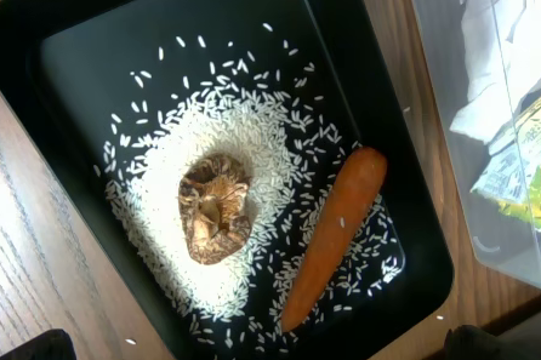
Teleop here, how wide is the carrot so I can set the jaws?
2.4 centimetres

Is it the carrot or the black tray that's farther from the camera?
the carrot

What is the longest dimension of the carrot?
13.6 centimetres

